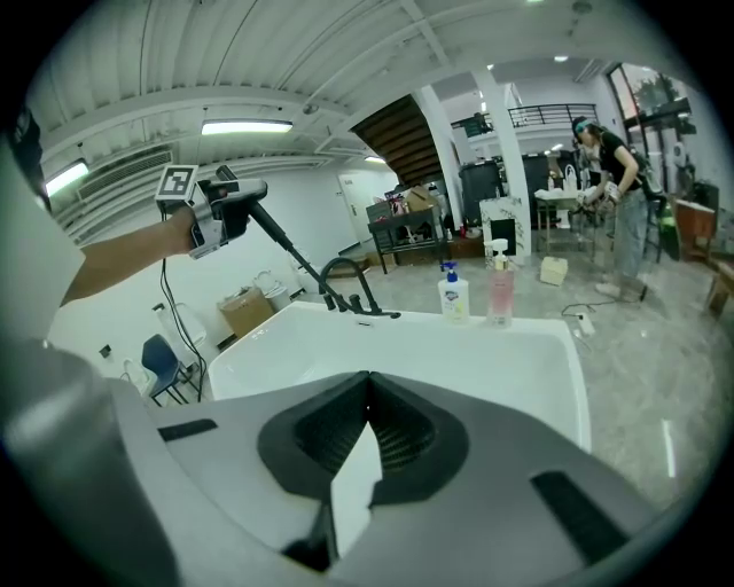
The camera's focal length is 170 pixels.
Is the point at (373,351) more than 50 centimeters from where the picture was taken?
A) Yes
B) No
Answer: A) Yes
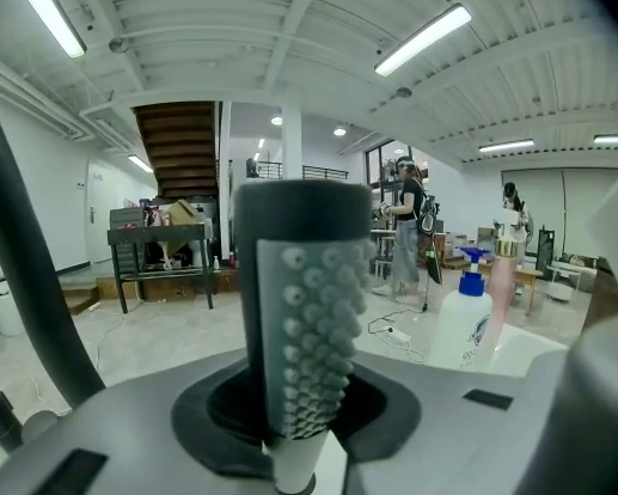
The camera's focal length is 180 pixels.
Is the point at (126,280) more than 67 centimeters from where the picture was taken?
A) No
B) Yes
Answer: B) Yes
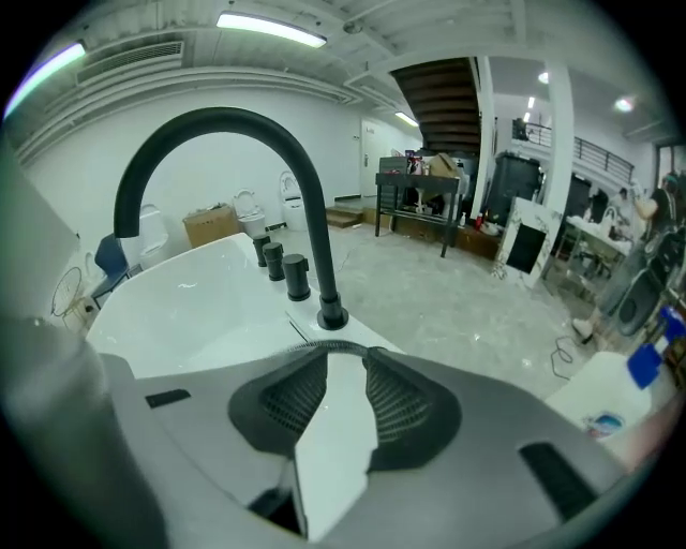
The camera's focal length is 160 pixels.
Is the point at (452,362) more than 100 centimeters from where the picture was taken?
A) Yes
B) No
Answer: B) No
